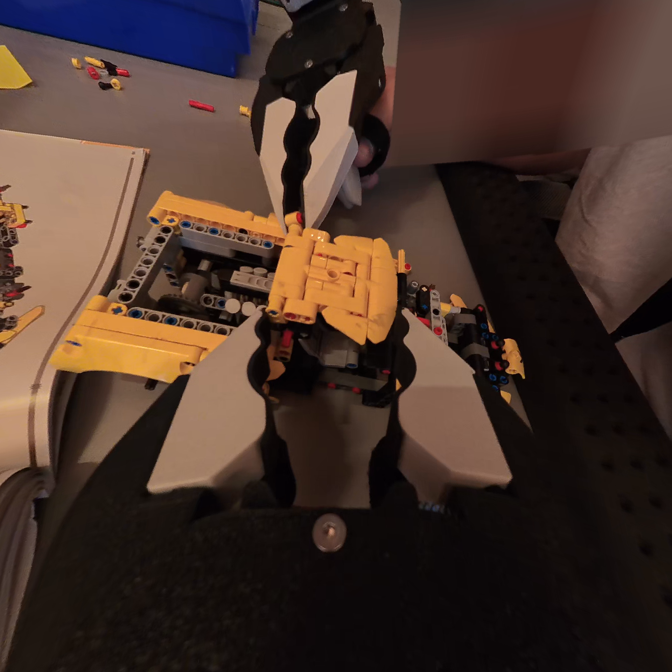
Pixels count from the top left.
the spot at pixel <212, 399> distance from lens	8.1 cm.
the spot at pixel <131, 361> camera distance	12.7 cm.
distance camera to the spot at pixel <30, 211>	19.4 cm.
